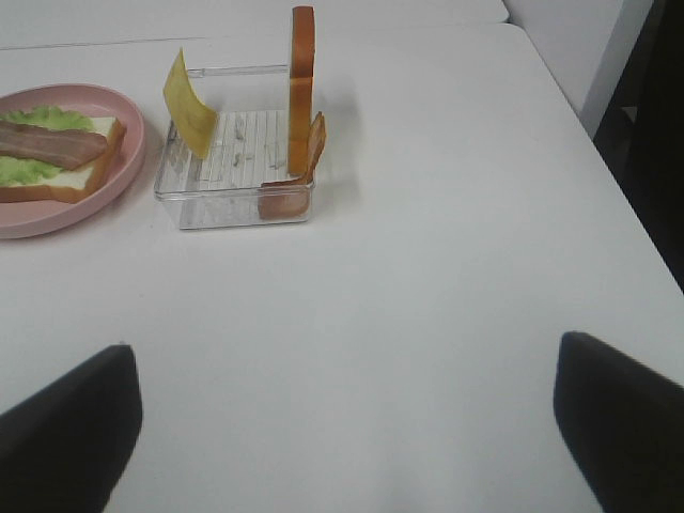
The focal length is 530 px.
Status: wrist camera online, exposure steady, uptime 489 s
(1) How far does the camera sit from the spot at (x=398, y=452)? Round it.
Solution: Roughly 0.34 m
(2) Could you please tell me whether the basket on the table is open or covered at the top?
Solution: Open at the top
(3) How far back from the lens is the spot at (x=437, y=337)? Round it.
Solution: Roughly 0.40 m
(4) How far from the sandwich at pixel (x=51, y=154) is the spot at (x=437, y=337)? Round it.
Solution: Roughly 0.38 m
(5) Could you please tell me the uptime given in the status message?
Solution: 489 s
(6) Which of the sandwich at pixel (x=51, y=154) and the spot at (x=80, y=60) is the camera farther from?
Solution: The spot at (x=80, y=60)
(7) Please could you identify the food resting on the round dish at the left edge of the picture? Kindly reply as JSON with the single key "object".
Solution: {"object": "sandwich"}
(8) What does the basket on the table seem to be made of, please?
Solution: The basket seems to be made of metal wire.
